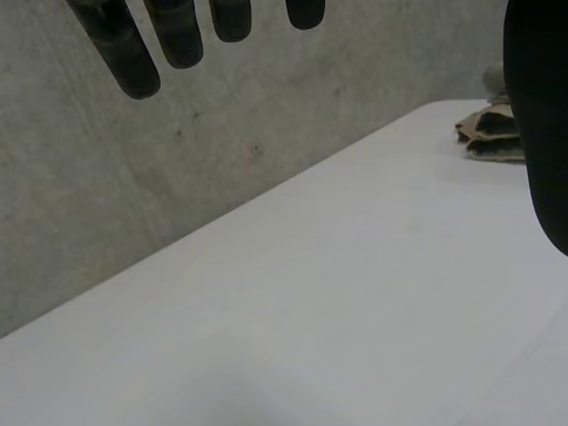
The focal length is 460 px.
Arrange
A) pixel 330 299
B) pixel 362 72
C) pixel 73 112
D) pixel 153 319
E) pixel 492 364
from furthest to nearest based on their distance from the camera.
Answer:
1. pixel 362 72
2. pixel 73 112
3. pixel 153 319
4. pixel 330 299
5. pixel 492 364

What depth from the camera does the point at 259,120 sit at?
78.7cm

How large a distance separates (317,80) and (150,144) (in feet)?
1.059

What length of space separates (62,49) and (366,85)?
0.533 meters

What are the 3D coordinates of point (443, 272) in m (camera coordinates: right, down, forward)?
(0.151, 0.057, 0.428)

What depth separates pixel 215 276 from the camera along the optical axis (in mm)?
583

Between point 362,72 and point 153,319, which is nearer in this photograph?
point 153,319

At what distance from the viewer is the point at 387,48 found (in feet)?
2.972

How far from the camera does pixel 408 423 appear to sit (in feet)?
0.985

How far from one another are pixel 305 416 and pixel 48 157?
49.6 centimetres

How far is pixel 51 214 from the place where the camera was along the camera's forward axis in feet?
2.124

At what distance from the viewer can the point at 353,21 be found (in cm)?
85.1

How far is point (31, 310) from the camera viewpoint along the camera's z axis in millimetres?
656

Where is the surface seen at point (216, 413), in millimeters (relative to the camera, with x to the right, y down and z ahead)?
(-52, 158, 370)

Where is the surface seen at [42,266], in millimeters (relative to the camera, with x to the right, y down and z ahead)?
(-328, 73, 654)

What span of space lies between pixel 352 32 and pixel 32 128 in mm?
563

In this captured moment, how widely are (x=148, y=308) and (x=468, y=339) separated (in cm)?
37.8

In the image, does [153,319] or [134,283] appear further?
[134,283]

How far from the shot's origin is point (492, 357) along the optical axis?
1.057ft

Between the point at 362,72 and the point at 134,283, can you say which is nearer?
the point at 134,283

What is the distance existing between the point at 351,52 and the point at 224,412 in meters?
0.697

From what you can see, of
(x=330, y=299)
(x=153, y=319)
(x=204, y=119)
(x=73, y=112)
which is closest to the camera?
(x=330, y=299)

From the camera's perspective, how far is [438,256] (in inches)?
17.89
